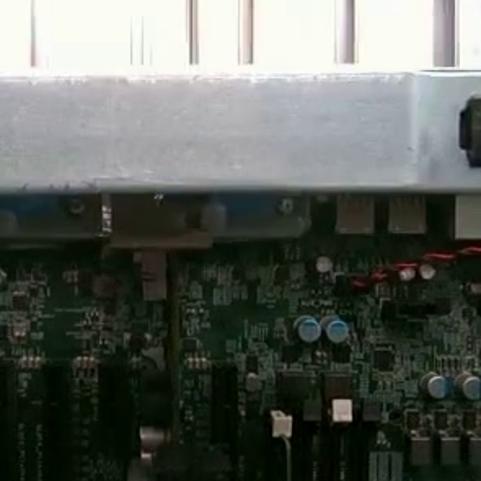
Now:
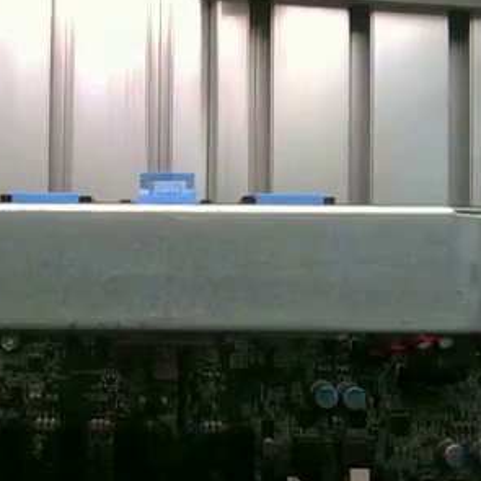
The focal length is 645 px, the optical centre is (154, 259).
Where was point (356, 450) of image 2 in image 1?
[339, 383]
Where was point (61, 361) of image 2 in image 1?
[45, 299]
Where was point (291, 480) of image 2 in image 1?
[274, 413]
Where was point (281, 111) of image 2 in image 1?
[263, 47]
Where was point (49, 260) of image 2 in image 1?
out of view
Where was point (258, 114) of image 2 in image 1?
[241, 52]
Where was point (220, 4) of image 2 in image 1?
out of view
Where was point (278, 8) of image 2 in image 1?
out of view
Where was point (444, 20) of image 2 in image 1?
out of view
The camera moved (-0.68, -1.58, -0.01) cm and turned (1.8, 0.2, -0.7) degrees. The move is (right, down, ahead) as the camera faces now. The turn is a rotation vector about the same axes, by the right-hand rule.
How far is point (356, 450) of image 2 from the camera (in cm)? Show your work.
Same point in image 1: (339, 383)
Lens distortion: small
Corrected for the turn = (339, 383) rotated by (-1.8, -0.2, 0.7) degrees = (336, 406)
Shift in y = 406 - 450 = -44 px
Pixels from centre = 406 - 259 = 147 px
Depth = (focal length * move down - pixels from centre * move ahead) / shift = (645 * (-1.58) - 147 * (-0.01)) / (-44) = (-1019.1 - (-1.47)) / (-44) = -1017.63 / (-44) = 23.1 cm
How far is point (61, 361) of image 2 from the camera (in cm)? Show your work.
Same point in image 1: (45, 299)
Lens distortion: small
Corrected for the turn = (45, 299) rotated by (-1.8, -0.2, 0.7) degrees = (42, 318)
Shift in y = 318 - 361 = -43 px
Pixels from centre = 318 - 259 = 59 px
Depth = (focal length * move down - pixels from centre * move ahead) / shift = (645 * (-1.58) - 59 * (-0.01)) / (-43) = (-1019.1 - (-0.59)) / (-43) = -1018.51 / (-43) = 23.7 cm
